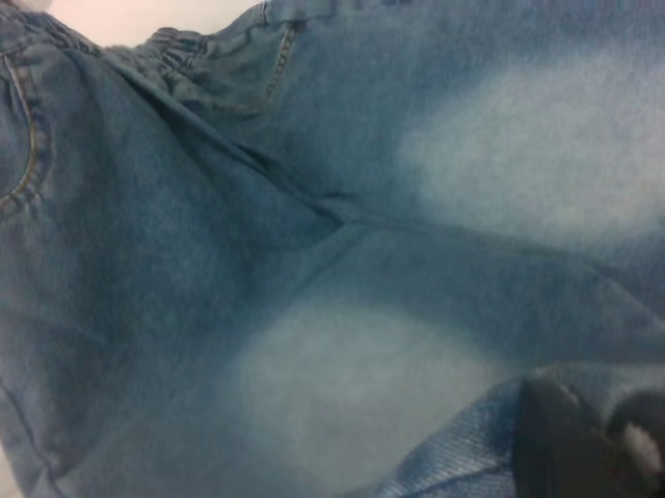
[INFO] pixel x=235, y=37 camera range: 50.7 centimeters.
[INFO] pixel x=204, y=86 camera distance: 49.8 centimeters.
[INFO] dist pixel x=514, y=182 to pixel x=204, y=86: 26.1 centimeters.
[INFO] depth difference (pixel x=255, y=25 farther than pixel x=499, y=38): 10.8 centimeters.
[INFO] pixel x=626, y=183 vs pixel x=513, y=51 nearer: Pixel x=626, y=183.
